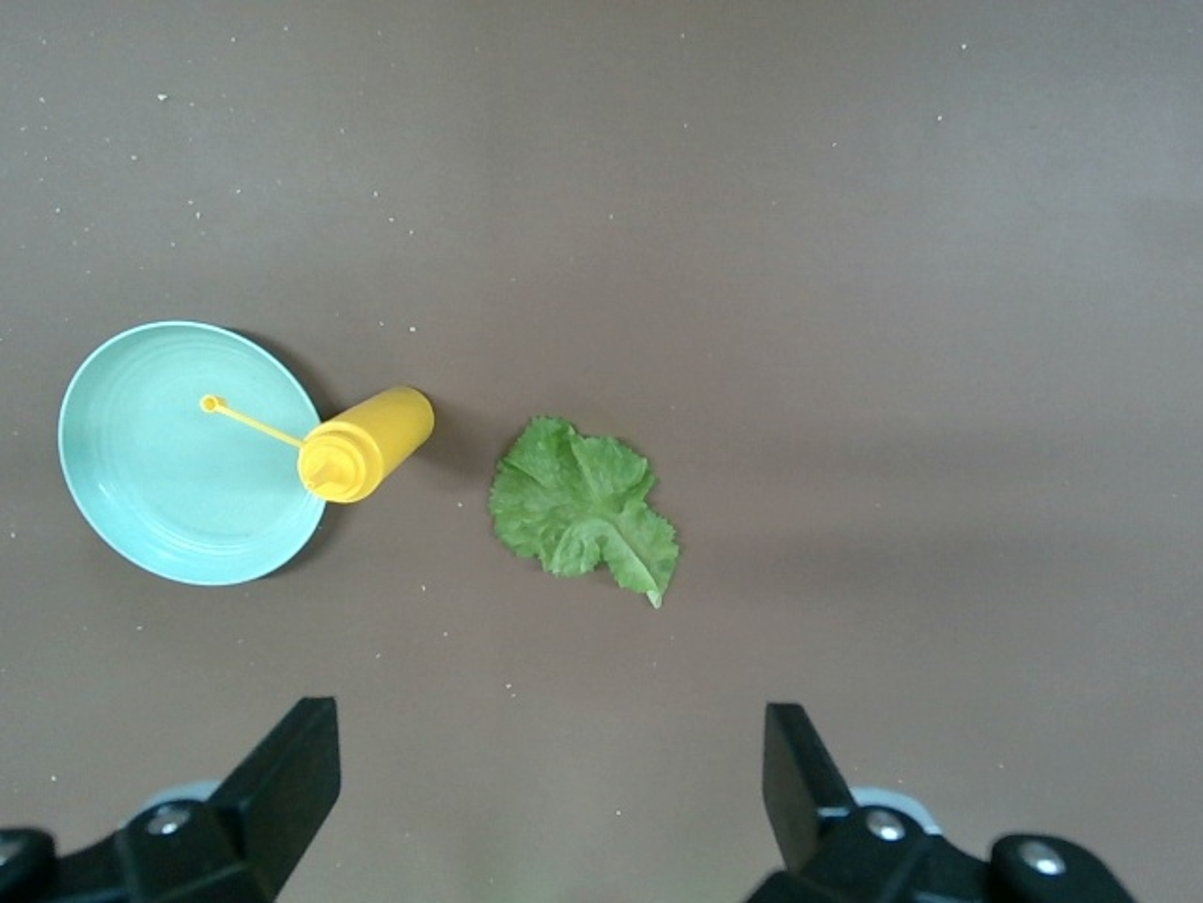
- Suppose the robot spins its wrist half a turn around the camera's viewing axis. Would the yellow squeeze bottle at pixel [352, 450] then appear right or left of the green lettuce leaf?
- right
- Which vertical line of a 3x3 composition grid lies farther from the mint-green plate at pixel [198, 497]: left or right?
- right
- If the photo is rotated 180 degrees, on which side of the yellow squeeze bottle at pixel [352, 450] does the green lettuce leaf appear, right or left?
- left
